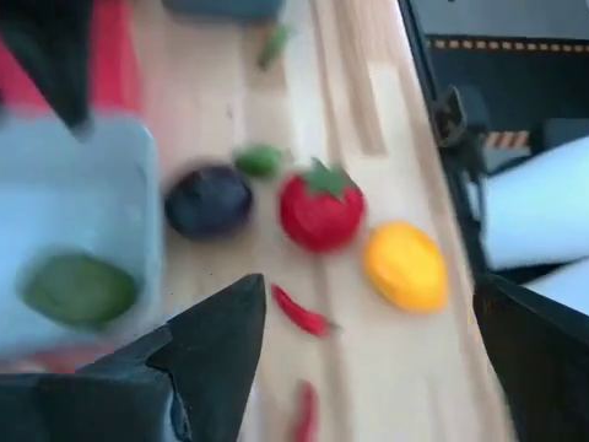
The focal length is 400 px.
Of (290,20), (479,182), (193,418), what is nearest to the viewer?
(193,418)

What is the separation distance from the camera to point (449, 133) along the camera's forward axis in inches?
13.95

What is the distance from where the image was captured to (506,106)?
4.920ft

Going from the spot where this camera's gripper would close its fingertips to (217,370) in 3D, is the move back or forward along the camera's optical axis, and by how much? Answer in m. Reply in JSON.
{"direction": "back", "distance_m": 0.032}

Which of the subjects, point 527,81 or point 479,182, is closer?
point 479,182

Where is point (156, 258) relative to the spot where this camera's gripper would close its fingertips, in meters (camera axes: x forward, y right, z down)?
(0.133, -0.101, 0.002)

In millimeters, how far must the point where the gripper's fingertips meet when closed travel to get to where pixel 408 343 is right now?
229

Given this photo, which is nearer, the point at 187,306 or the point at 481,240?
the point at 187,306

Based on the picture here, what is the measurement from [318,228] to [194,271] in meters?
0.10

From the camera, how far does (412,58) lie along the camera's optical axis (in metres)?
0.42

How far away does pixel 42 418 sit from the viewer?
0.04 meters

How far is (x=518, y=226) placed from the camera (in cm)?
57.3

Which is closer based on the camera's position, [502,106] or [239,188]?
[239,188]

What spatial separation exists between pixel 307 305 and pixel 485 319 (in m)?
0.23

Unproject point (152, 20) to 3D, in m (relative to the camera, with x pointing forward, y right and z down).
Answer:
(0.400, -0.136, -0.195)

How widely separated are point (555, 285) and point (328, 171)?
434 mm

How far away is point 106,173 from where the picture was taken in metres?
0.32

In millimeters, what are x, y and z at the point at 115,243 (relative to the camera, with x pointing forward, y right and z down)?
(316, -135, 17)

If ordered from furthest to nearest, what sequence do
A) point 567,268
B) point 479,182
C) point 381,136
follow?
point 567,268
point 381,136
point 479,182

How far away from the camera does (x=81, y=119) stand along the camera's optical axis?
0.21 meters

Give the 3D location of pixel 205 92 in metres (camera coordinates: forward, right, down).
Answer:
(0.377, -0.081, -0.118)

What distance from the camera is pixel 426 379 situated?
302 millimetres

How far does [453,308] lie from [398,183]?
4.82 inches

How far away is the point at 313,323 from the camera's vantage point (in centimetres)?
30.0

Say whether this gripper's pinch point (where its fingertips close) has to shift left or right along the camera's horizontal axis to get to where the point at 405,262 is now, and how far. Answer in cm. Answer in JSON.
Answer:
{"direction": "right", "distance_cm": 6.0}

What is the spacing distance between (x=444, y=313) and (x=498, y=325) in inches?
9.99

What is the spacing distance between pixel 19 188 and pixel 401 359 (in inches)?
12.70
